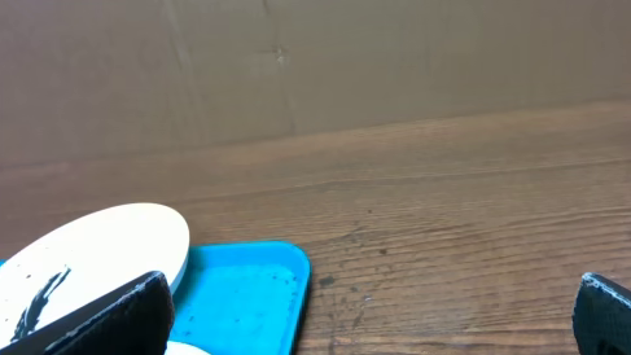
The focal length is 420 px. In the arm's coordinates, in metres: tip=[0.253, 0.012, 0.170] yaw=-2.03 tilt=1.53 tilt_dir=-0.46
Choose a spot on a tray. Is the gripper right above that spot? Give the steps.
Tray: at (252, 285)
Spot straight below the gripper: below the image
Offset right in the image ≈ -0.130 m
Offset up in the image ≈ 0.197 m
Image right, in the arm's axes = (cos(yaw), sin(yaw)) = (cos(-2.03), sin(-2.03)) = (-0.443, -0.896)
Image up, in the arm's axes = (-sin(yaw), cos(yaw)) = (0.896, -0.443)
Move = offset right * image right + offset up * image up = -0.130 * (-0.443, -0.896) + 0.197 * (0.896, -0.443) = (0.234, 0.029) m
Goal = tip + move = (0.253, 0.012) + (0.234, 0.029) = (0.487, 0.041) m
Distance to move = sqrt(0.234^2 + 0.029^2) = 0.236 m
Lined up (within 0.02 m)? 0.236 >= 0.02, so no
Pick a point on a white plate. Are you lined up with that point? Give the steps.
White plate: at (83, 259)
Spot straight below the gripper: below the image
Offset right in the image ≈ -0.304 m
Offset up in the image ≈ 0.237 m
Image right, in the arm's axes = (cos(yaw), sin(yaw)) = (cos(-2.03), sin(-2.03)) = (-0.443, -0.896)
Image up, in the arm's axes = (-sin(yaw), cos(yaw)) = (0.896, -0.443)
Move = offset right * image right + offset up * image up = -0.304 * (-0.443, -0.896) + 0.237 * (0.896, -0.443) = (0.347, 0.167) m
Goal = tip + move = (0.253, 0.012) + (0.347, 0.167) = (0.600, 0.179) m
Distance to move = sqrt(0.347^2 + 0.167^2) = 0.385 m
Lined up (within 0.02 m)? 0.385 >= 0.02, so no
